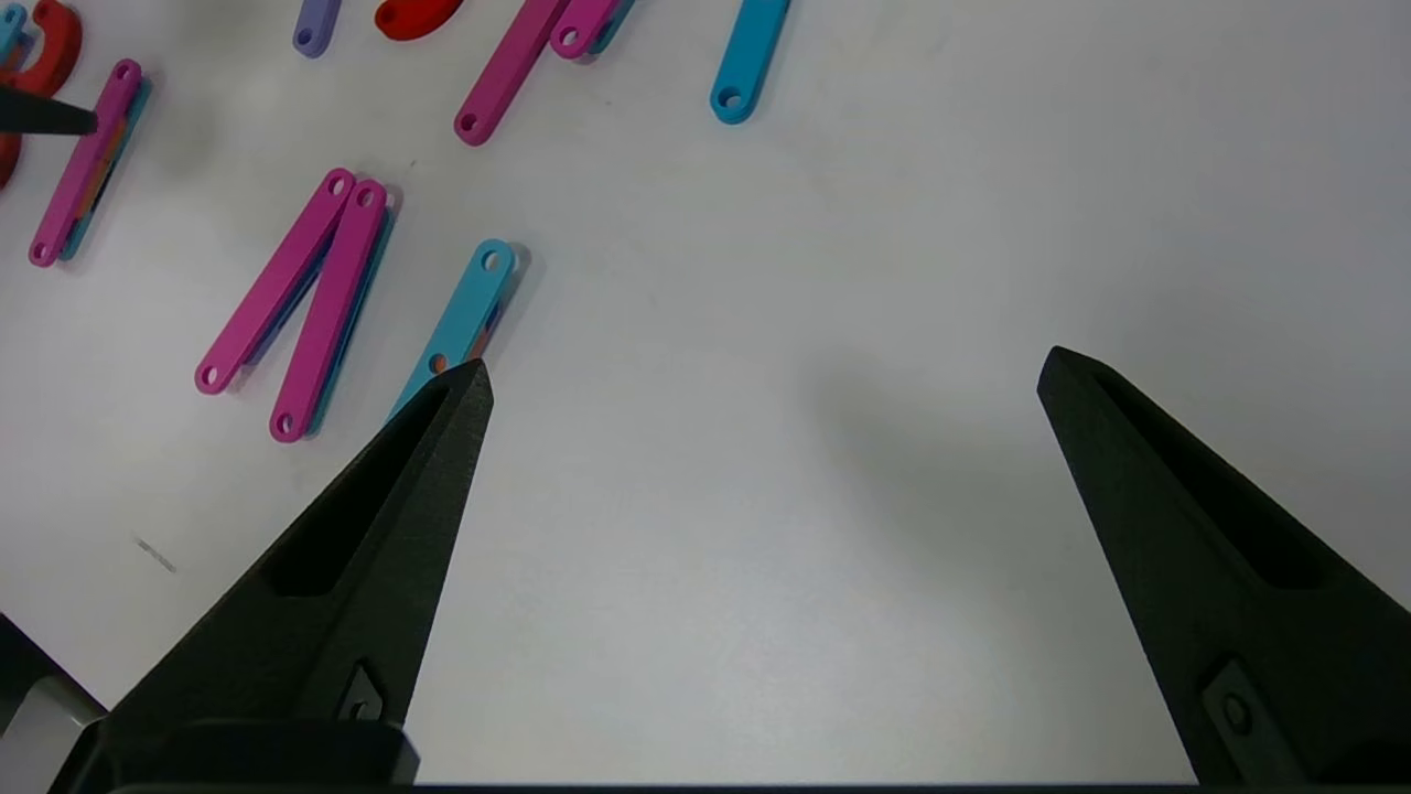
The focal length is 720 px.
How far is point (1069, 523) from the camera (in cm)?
23.7
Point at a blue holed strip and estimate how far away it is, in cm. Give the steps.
Location: (144, 89)
Edges: (65, 260), (149, 80)
Size in the image = sqrt((149 - 65)^2 + (260 - 80)^2) = 199 px
Physical size ≈ 11.6 cm
Depth = focal length * physical size / size in the image = 720 * 11.6 / 199 = 42.0 cm
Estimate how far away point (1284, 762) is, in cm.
7.0
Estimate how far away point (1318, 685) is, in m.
0.067
